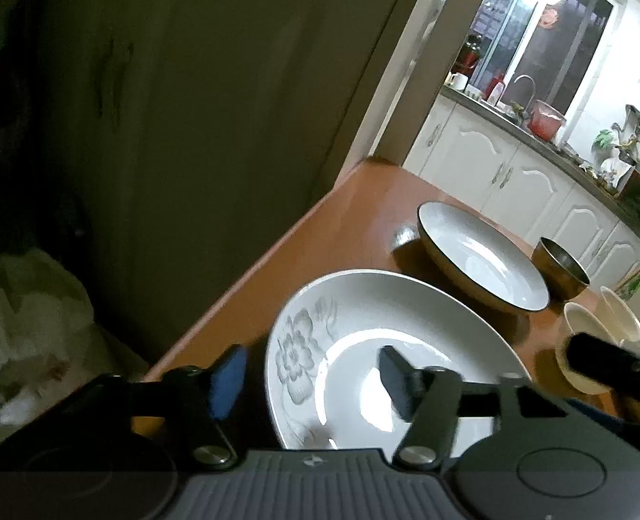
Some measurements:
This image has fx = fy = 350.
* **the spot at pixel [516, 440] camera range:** 2.3 inches.
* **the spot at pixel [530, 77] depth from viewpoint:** 70.6 inches.
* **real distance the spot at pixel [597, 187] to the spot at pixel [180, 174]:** 82.7 inches.
